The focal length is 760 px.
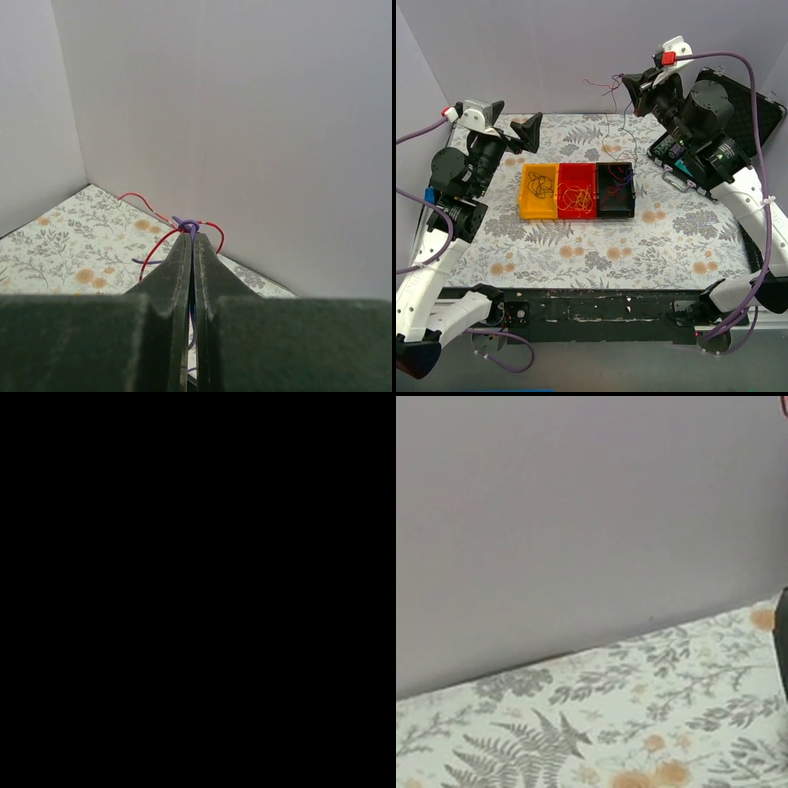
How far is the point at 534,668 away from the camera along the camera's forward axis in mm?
807

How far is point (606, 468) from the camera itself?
0.71 meters

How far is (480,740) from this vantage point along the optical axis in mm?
727

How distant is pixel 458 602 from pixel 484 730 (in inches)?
4.88

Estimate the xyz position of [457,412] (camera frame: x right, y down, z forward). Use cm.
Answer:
(-11.0, -14.6, 60.7)

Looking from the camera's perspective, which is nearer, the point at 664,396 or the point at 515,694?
the point at 664,396

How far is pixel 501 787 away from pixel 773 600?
1.337 ft

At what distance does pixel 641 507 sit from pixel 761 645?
0.22m

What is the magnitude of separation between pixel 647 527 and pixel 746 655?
0.18 m

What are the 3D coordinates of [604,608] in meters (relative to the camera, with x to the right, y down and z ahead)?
(0.013, 0.016, 0.819)

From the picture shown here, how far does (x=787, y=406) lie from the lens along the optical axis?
76.8 cm

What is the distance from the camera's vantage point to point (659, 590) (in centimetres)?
84.1

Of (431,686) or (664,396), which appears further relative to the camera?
(431,686)

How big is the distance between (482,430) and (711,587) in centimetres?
36.2

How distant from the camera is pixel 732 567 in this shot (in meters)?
0.87

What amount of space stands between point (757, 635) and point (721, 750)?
7.01 inches

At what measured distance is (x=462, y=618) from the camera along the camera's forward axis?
74.1 cm

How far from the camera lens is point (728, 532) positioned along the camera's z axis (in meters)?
0.84

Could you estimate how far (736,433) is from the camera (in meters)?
0.76

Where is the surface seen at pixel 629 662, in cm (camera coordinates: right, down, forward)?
(4.0, 7.3, 82.2)
